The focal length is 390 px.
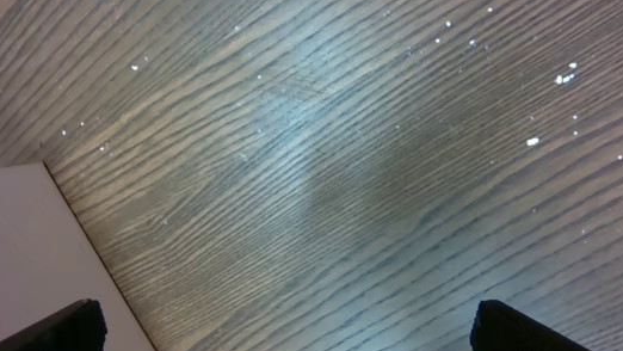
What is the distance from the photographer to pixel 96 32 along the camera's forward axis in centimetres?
26.1

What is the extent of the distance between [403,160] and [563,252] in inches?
4.41

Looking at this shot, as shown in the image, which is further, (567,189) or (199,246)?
(199,246)

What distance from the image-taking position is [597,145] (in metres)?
0.24

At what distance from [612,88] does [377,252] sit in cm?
16.4

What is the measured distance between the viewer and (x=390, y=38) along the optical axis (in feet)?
0.79

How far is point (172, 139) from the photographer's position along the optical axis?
0.27m

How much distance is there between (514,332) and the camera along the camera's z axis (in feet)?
0.26

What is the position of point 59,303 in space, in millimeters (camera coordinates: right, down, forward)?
(-161, 82, 234)

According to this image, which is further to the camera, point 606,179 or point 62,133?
point 62,133

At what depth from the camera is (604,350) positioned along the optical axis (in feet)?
0.83

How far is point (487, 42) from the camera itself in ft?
0.77

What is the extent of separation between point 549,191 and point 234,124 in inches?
7.92

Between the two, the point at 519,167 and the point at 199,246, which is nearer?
the point at 519,167

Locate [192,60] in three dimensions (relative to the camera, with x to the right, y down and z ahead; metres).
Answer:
(-0.080, -0.078, 0.256)

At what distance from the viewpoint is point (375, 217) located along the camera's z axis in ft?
0.85

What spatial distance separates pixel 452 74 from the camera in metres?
0.24

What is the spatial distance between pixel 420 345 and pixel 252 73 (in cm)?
21.5

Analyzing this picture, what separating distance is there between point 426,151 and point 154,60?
19.1 centimetres

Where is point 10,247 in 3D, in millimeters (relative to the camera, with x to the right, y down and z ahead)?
(-185, 44, 222)
